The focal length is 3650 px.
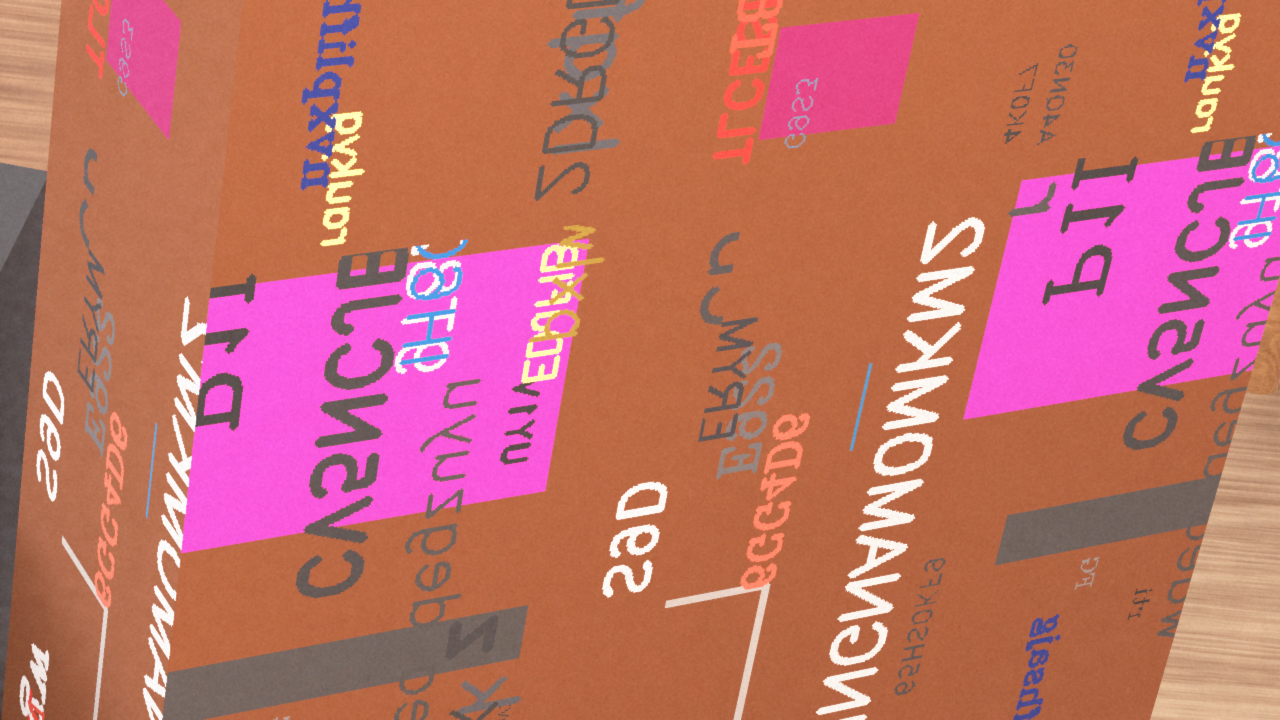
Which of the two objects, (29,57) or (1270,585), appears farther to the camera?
(1270,585)

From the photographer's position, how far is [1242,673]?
1846 mm

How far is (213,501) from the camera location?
19.14 inches

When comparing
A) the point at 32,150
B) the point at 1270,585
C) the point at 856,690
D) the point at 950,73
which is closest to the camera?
the point at 950,73

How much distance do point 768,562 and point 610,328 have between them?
0.059 m

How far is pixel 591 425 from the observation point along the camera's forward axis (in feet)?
1.680

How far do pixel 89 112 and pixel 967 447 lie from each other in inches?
5.69

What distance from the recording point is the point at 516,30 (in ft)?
1.535

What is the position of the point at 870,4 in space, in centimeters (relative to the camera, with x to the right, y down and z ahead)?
(3.1, -4.8, 49.5)

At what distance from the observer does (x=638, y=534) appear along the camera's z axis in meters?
0.529

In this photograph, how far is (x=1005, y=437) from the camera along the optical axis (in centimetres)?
55.5

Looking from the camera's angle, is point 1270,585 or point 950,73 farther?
point 1270,585

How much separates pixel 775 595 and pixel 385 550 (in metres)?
0.071

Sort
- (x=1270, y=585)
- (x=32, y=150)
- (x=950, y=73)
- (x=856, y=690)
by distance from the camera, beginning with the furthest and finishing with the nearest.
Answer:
(x=1270, y=585) → (x=32, y=150) → (x=856, y=690) → (x=950, y=73)

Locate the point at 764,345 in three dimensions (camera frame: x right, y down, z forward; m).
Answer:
(0.018, -0.002, 0.520)

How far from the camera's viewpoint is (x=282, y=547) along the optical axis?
49.7 cm

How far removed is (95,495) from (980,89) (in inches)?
5.40

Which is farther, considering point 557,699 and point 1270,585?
point 1270,585

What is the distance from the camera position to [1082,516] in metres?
0.574

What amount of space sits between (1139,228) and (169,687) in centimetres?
15.9

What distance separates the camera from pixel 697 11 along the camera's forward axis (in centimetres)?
48.1

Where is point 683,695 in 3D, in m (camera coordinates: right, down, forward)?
(0.007, 0.051, 0.552)

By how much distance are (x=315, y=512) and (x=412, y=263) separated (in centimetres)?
4.0
